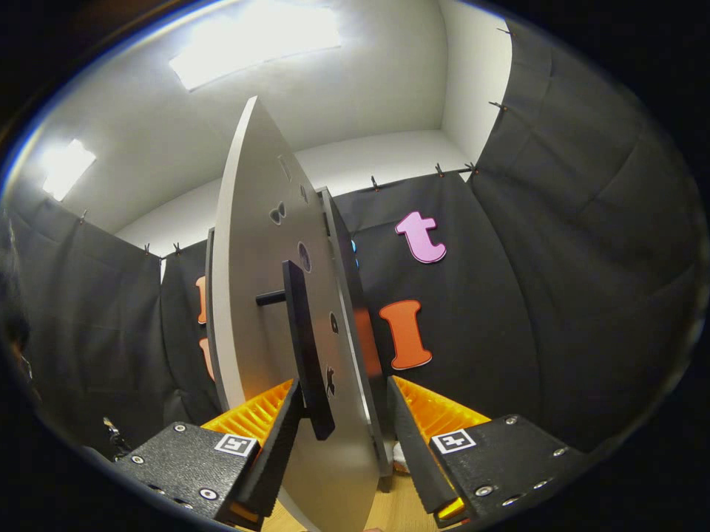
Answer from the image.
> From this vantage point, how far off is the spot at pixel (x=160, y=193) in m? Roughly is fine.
2.0 metres
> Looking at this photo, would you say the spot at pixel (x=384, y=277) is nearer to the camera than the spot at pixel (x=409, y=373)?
no
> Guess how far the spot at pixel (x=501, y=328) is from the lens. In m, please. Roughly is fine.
0.6 metres
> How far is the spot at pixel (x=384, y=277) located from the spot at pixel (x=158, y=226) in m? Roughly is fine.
2.7 metres
